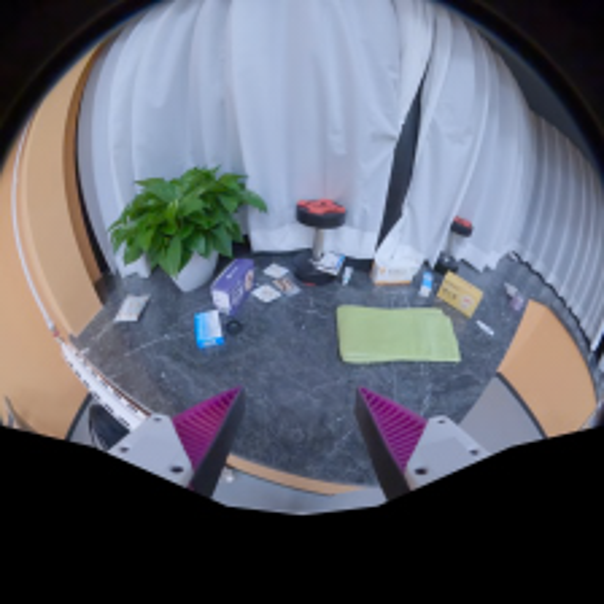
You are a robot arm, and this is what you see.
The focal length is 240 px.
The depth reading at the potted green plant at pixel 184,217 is 50cm.
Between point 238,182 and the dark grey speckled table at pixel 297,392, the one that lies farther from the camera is point 238,182.
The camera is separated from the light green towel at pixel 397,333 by 64cm.
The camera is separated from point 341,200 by 73cm.
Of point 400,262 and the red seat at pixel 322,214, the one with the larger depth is point 400,262.
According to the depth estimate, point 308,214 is 67cm from the camera.
